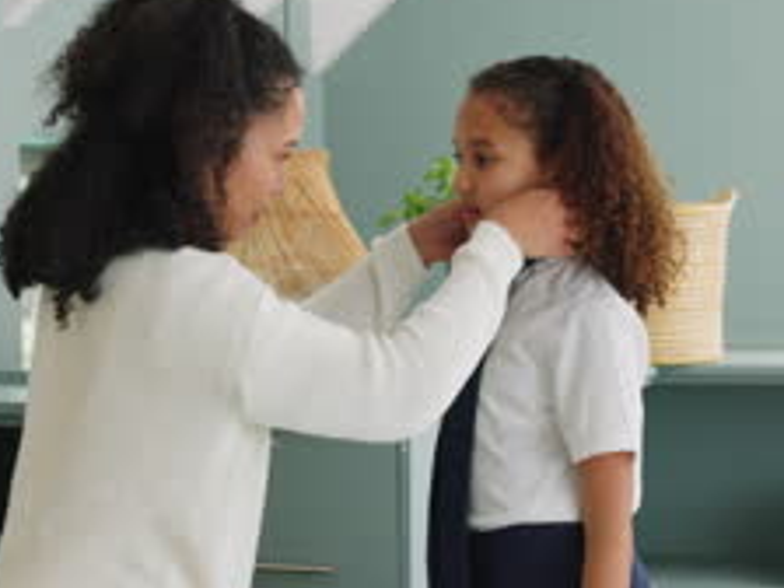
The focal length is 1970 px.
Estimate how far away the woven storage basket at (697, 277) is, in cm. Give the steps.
Opposite edges: (696, 201), (683, 366)
True span ≈ 27.0 cm
Span in pixels = √((696 − 683)² + (366 − 201)²) = 166 px
Depth = focal length × true span / span in pixels = 1970 × 27.0 / 166 = 320.4 cm
